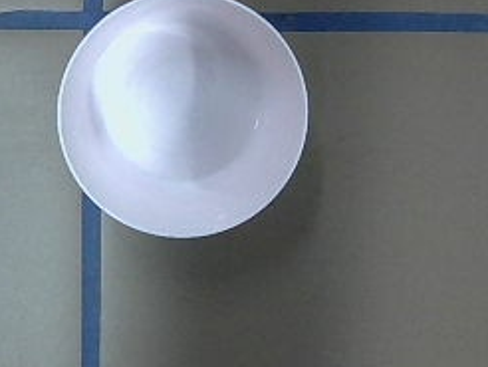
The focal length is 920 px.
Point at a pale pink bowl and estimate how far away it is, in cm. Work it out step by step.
Location: (185, 114)
Endpoints: (56, 115), (308, 115)
Size in the image = 308 - 56 = 252 px
True size ≈ 12.0 cm
Depth = focal length × true size / size in the image = 920 × 12.0 / 252 = 43.8 cm
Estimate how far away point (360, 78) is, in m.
0.474
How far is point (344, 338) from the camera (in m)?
0.492
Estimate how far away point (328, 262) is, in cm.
48.7
